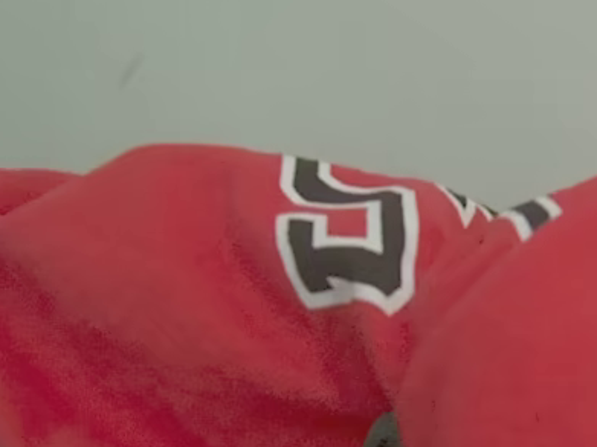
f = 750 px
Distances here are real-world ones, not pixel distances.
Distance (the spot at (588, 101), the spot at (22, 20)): 34.1 cm
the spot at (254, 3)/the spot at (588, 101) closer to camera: The spot at (254, 3)
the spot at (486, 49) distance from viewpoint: 47.6 cm
